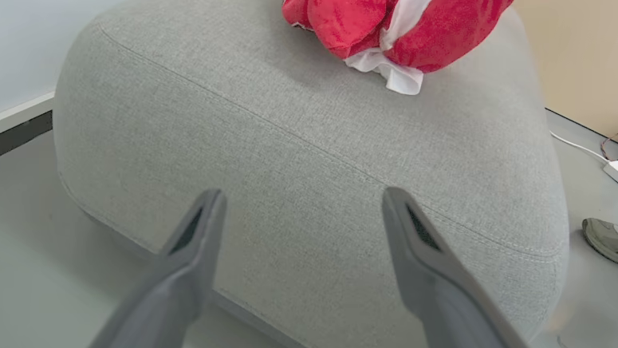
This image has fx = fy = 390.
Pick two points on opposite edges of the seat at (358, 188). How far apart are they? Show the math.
Real size: about 54.2 cm
Edges: (52, 133), (568, 226)
Size in pixels = sqrt((568 - 52)^2 + (226 - 133)^2) = 524 px
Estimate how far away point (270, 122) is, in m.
0.35
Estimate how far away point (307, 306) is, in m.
0.39
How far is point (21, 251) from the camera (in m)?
0.52
